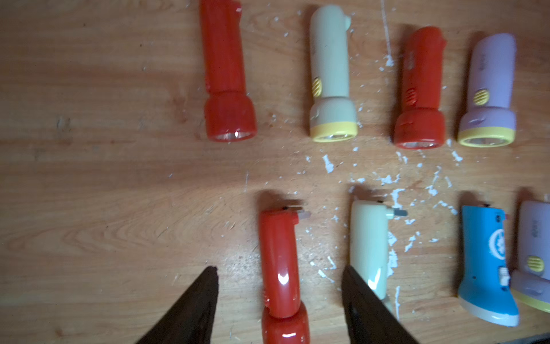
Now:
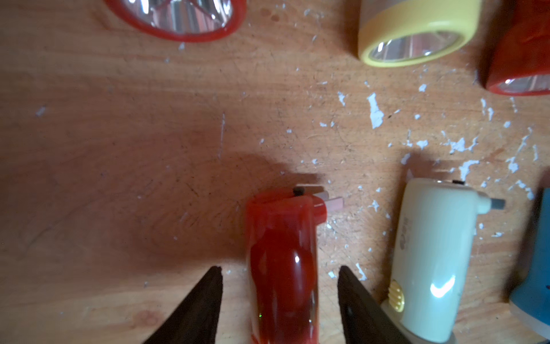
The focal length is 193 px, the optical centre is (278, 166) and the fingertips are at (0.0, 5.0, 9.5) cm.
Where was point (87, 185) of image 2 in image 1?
[185, 207]
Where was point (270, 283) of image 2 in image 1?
[271, 263]
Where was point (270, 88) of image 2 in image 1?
[269, 157]
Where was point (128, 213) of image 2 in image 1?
[201, 221]
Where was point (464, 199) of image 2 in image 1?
[376, 210]
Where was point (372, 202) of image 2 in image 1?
[333, 216]
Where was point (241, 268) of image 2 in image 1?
[256, 255]
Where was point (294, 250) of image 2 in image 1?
[281, 241]
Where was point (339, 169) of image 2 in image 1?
[310, 197]
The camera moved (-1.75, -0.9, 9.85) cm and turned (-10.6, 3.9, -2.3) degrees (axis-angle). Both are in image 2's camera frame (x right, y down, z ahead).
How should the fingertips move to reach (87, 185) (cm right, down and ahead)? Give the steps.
In image 1: (185, 207)
Lens distortion: small
With the camera's turn undone = (185, 207) rotated by (10.6, -3.9, 2.3) degrees = (169, 167)
Parallax in x = 169 − 87 = 82 px
Pixels from centre = 169 − 278 = -109 px
Depth = (focal length × move right − pixels from centre × move ahead) ÷ parallax = (193 × (-1.75) − (-109) × 9.85) ÷ 82 = (-337.75 − (-1073.65)) ÷ 82 = 735.9 ÷ 82 = 9.0 cm
Right of the camera = (x − centre x) × depth ÷ focal length = (87 − 278) × 9.0 ÷ 193 = -8.9 cm
Down from the camera = (y − centre y) × depth ÷ focal length = (185 − 166) × 9.0 ÷ 193 = 0.9 cm
From the fingertips = (right, down, depth) − fingertips = (-8.9, 0.9, 9.0) − (0.0, 5.0, 9.5) = (-8.9, -4.1, -0.5) cm
Between the fingers? no
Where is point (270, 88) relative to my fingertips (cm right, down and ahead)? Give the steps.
In image 1: (269, 157)
Lens distortion: small, but non-square pixels can throw off triangulation
Depth by eye ≈ 10.2 cm
Right of the camera ≈ -0.4 cm
Down from the camera ≈ -3.9 cm
From the fingertips = (right, down, depth) − fingertips = (-0.4, -3.9, 10.2) − (0.0, 5.0, 9.5) = (-0.4, -8.9, 0.7) cm
Between the fingers? no
